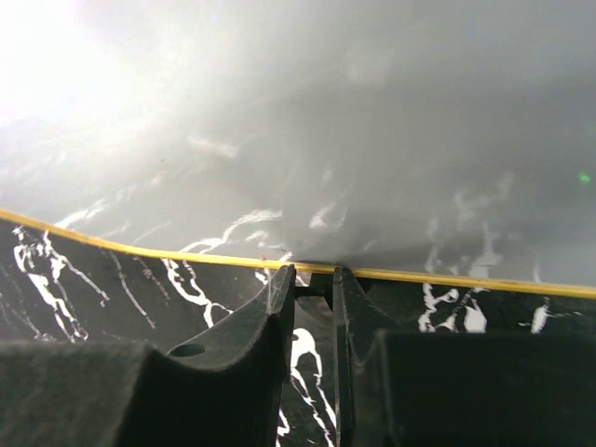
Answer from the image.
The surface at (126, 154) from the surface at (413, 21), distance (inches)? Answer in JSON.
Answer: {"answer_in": 6.3}
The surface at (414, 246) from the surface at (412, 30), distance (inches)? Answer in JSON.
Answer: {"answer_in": 3.3}
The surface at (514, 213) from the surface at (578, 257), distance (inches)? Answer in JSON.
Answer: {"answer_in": 1.1}
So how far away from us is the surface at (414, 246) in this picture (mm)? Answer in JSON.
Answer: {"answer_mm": 166}
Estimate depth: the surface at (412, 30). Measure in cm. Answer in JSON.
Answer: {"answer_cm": 14.2}
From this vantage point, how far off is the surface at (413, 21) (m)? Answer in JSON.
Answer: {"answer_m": 0.140}
